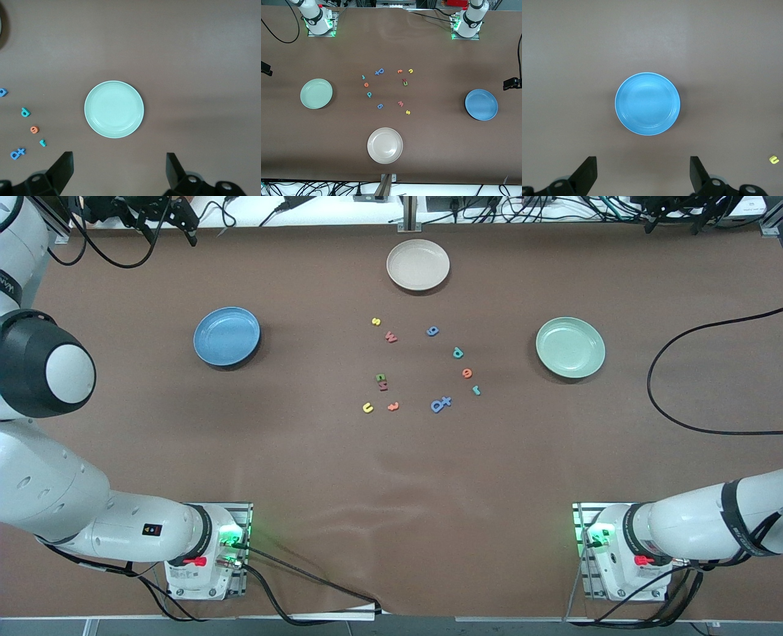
What is the up/down distance the TCP must travel in the tool frame to align with the blue plate at (647, 104)? Report lengths in inches. Answer in a sentence.
I'd say 0.8 inches up.
Find the distance between the blue plate at (647, 104) and the camera. Report lengths in inches. Tell me briefly.
Maybe 19.7 inches.
